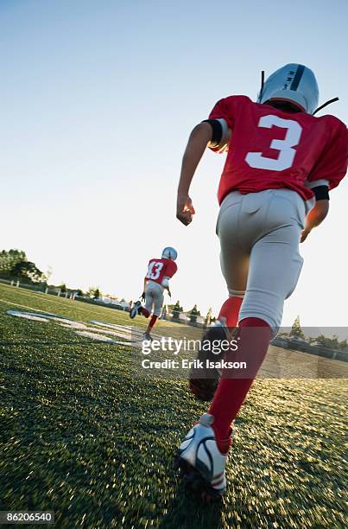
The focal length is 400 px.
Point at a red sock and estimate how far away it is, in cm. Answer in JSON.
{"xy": [238, 385], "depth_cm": 90.9}
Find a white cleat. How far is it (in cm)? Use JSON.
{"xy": [203, 460], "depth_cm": 82.8}
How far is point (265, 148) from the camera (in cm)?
113.9
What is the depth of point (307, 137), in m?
1.145
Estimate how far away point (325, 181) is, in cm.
122.7
